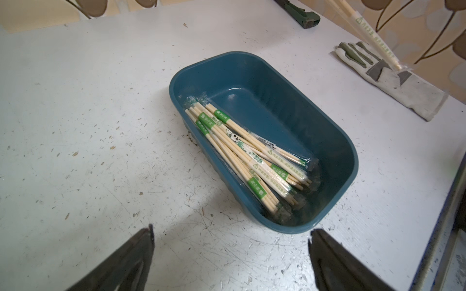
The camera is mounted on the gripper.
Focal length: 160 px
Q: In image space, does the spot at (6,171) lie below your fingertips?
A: no
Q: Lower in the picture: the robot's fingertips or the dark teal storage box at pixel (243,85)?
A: the robot's fingertips
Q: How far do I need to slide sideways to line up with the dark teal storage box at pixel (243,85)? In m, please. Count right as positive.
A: 0.022
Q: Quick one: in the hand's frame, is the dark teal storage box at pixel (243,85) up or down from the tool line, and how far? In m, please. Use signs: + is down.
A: -0.038
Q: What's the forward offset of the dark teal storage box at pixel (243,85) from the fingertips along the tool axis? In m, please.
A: 0.280
